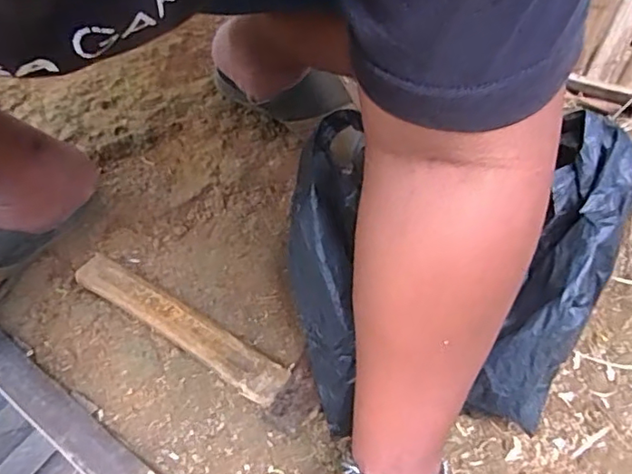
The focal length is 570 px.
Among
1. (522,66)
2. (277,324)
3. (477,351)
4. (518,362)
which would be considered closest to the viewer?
(522,66)

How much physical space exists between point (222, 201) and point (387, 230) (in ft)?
1.247

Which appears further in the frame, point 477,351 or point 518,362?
point 518,362

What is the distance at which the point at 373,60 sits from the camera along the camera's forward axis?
0.766ft

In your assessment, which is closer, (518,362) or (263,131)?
(518,362)

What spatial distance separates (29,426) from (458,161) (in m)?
0.422

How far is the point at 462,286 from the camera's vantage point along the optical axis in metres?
0.273

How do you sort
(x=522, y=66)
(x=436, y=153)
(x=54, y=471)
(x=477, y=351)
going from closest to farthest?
(x=522, y=66)
(x=436, y=153)
(x=477, y=351)
(x=54, y=471)

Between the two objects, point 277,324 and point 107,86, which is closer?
point 277,324

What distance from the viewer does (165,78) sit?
0.754m

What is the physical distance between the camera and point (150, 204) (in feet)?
2.081

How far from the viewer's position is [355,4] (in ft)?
0.742

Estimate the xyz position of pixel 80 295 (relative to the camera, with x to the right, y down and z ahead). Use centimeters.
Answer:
(-23.6, 5.8, 56.5)

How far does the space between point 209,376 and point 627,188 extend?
36.8 cm

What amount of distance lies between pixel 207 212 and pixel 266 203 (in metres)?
0.066

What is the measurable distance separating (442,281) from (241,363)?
0.268 meters

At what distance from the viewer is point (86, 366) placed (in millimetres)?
519

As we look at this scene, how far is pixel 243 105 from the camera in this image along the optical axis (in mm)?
704

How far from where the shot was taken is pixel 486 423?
46.9 cm

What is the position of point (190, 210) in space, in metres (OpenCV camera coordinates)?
(-0.139, -0.029, 0.628)

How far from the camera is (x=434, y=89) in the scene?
0.224 m

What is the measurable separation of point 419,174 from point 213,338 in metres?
0.305

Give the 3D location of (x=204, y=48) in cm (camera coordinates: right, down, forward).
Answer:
(-15.6, -26.3, 78.7)
